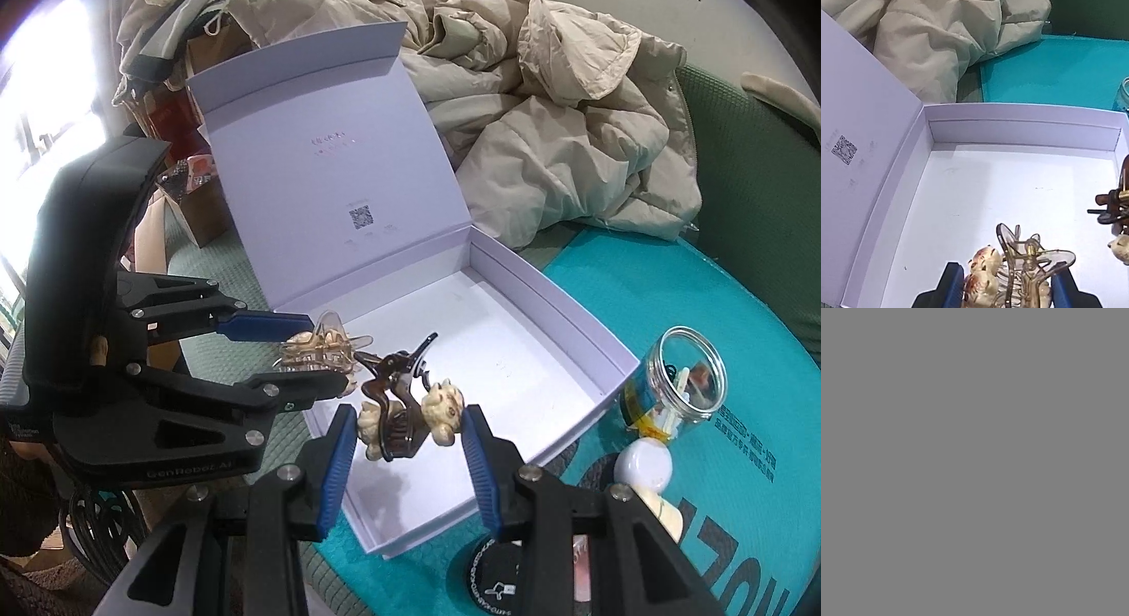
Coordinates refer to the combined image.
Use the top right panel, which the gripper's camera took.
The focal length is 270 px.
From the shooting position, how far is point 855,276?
17.1cm

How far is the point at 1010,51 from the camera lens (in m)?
0.501

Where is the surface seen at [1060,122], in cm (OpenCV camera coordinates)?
(8.8, -3.4, 27.6)

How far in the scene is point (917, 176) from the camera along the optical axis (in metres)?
0.285

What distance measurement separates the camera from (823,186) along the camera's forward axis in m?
0.176

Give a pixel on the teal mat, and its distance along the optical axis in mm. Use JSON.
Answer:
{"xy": [1060, 72], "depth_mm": 436}

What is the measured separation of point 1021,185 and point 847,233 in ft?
0.551

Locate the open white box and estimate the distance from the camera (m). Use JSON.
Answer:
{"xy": [1016, 187], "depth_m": 0.266}

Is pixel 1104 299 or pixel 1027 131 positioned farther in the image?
pixel 1027 131

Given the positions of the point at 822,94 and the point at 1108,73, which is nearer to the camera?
the point at 822,94

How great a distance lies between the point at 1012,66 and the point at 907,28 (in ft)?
0.677

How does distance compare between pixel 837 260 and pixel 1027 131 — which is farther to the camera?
pixel 1027 131

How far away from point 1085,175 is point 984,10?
0.268 meters

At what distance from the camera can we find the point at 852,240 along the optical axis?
17.9cm

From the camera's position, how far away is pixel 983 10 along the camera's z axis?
35.4cm

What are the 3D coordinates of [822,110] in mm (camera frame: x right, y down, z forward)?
(-124, -39, 195)

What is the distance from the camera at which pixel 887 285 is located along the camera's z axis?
20.9 cm

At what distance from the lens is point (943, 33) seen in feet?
1.087

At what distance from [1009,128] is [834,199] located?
0.627ft
